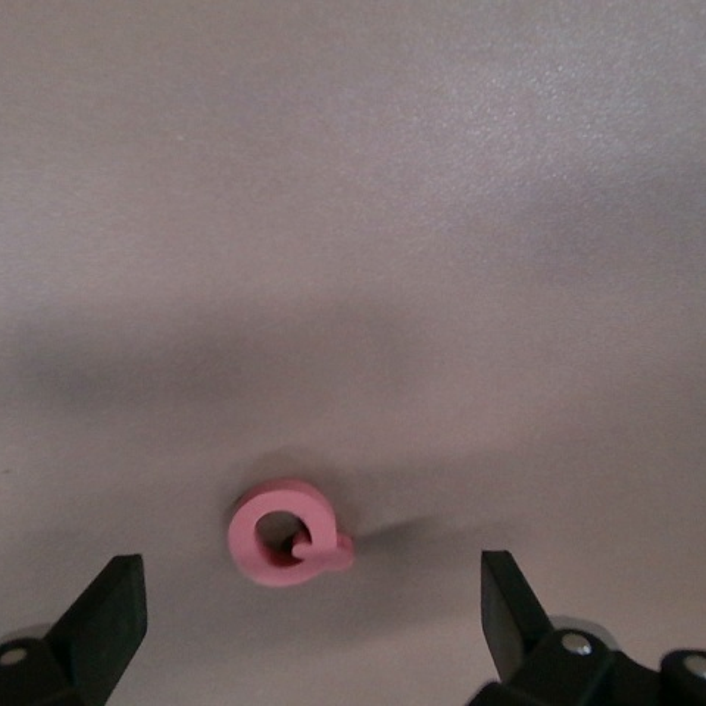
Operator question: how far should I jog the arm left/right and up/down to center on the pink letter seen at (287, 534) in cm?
left by 0.9 centimeters, then up by 0.2 centimeters

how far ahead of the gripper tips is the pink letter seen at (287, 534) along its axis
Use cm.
1.5 centimeters

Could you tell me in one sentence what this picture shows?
A pink letter Q lies on a plain, pale greyish surface, with two black gripper fingers reaching in from the bottom corners.

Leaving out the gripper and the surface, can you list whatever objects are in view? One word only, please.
Letter

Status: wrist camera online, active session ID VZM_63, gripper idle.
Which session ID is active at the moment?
The active session ID is VZM_63.

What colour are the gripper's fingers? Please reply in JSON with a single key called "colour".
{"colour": "black"}

